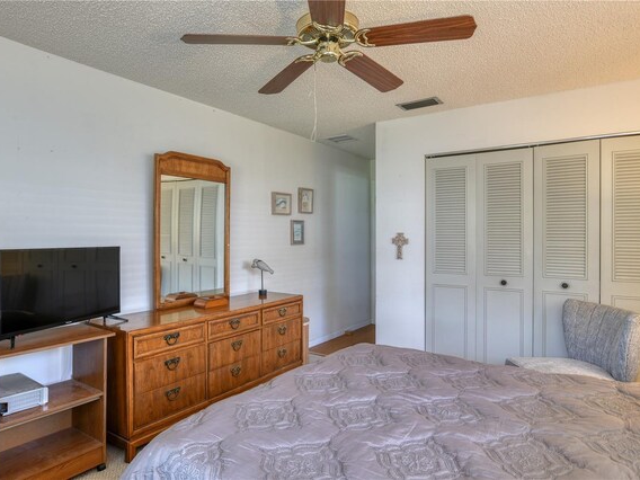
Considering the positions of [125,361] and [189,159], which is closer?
[125,361]

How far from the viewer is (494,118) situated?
336 centimetres

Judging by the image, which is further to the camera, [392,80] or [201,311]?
[201,311]

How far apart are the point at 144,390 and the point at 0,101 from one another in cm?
189

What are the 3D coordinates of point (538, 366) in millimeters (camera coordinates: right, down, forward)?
(1482, 861, 2604)

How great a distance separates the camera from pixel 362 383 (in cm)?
179

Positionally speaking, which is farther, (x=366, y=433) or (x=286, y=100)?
(x=286, y=100)

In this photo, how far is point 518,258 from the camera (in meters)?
3.28

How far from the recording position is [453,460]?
121cm

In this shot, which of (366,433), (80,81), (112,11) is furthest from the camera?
(80,81)

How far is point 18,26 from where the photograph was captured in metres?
2.18

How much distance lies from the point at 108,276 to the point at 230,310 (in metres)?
0.87

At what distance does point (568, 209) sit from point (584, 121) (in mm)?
692

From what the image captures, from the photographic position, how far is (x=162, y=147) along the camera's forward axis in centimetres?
313

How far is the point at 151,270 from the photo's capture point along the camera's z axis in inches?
120

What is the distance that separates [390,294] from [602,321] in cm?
178

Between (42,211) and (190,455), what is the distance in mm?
1968

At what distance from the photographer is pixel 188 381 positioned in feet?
8.80

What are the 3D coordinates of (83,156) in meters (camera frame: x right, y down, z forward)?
(-1.59, -0.56, 2.66)

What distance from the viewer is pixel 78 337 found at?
2.17 m

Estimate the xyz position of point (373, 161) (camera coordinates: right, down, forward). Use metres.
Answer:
(0.82, -1.19, 5.90)

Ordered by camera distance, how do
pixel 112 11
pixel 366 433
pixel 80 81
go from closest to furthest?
pixel 366 433
pixel 112 11
pixel 80 81

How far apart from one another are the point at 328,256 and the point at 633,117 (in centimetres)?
333
